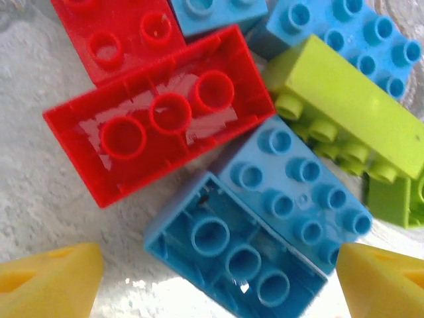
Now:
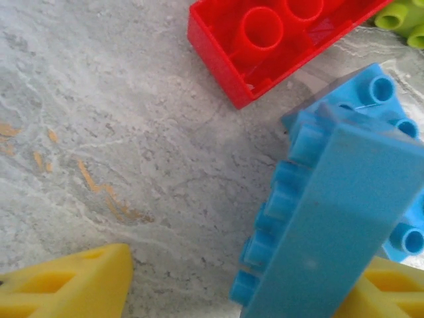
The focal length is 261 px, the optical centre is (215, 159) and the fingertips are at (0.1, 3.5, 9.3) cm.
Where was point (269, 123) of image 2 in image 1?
[143, 202]
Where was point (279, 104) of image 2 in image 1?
[155, 185]
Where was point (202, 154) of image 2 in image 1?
[69, 231]
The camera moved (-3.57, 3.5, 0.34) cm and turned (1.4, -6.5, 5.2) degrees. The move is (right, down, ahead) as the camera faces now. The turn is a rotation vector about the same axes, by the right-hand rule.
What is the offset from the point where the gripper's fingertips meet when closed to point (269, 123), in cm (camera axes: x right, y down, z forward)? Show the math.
In image 1: (143, 202)
Lens distortion: small
With the camera's turn undone = (143, 202) rotated by (-1.4, 6.5, -5.2) degrees = (178, 212)
Parallax in x = 178 − 269 = -91 px
Pixels from centre = 178 − 215 = -37 px
Depth = (focal length × move right − pixels from centre × move ahead) / parallax = (261 × (-3.57) − (-37) × 0.34) / (-91) = (-931.77 − (-12.58)) / (-91) = -919.19 / (-91) = 10.1 cm
Right of the camera = (x − centre x) × depth / focal length = (269 − 215) × 10.1 / 261 = 2.1 cm
Down from the camera = (y − centre y) × depth / focal length = (123 − 159) × 10.1 / 261 = -1.4 cm
Offset = (right, down, depth) − fingertips = (2.1, -1.4, 10.1) − (0.1, 3.5, 9.3) = (2.0, -4.9, 0.8) cm
Between the fingers? no
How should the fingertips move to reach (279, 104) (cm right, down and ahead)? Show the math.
In image 1: (155, 185)
Lens distortion: small
With the camera's turn undone = (155, 185) rotated by (-1.4, 6.5, -5.2) degrees = (188, 195)
Parallax in x = 188 − 279 = -91 px
Pixels from centre = 188 − 215 = -27 px
Depth = (focal length × move right − pixels from centre × move ahead) / parallax = (261 × (-3.57) − (-27) × 0.34) / (-91) = (-931.77 − (-9.18)) / (-91) = -922.59 / (-91) = 10.1 cm
Right of the camera = (x − centre x) × depth / focal length = (279 − 215) × 10.1 / 261 = 2.5 cm
Down from the camera = (y − centre y) × depth / focal length = (104 − 159) × 10.1 / 261 = -2.1 cm
Offset = (right, down, depth) − fingertips = (2.5, -2.1, 10.1) − (0.1, 3.5, 9.3) = (2.4, -5.6, 0.8) cm
Between the fingers? no
